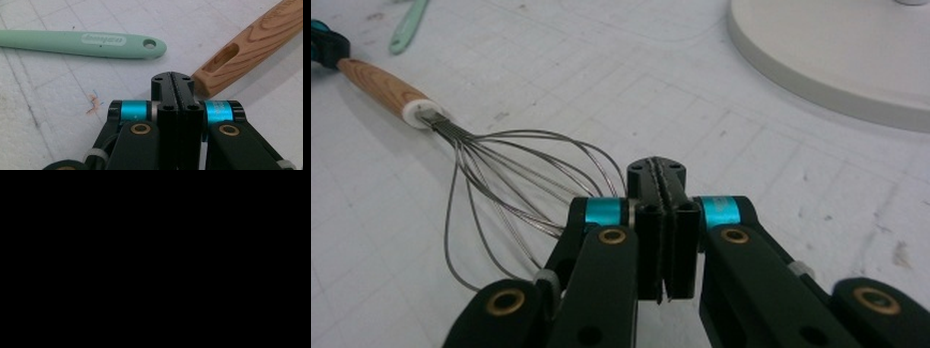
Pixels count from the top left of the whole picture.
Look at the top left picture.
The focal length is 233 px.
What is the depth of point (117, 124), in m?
0.079
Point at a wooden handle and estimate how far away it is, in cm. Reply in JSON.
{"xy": [274, 26], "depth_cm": 11.4}
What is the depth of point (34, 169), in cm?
9.7
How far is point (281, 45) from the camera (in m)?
0.116
